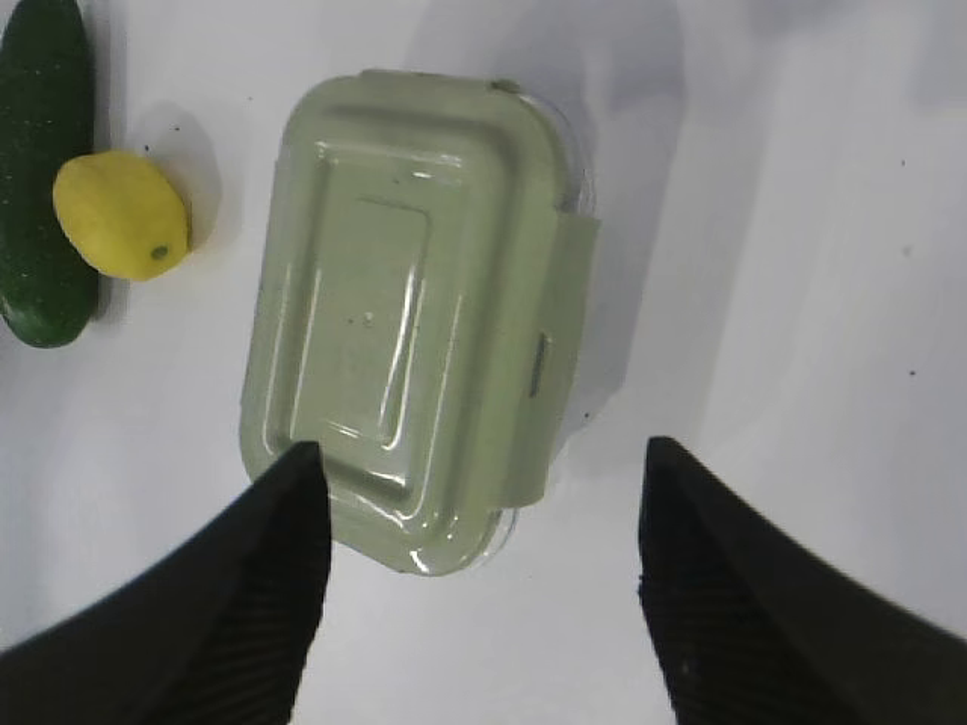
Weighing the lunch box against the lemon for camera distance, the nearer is the lunch box.
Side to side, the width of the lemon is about 4.8cm.
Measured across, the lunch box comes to 10.4cm.
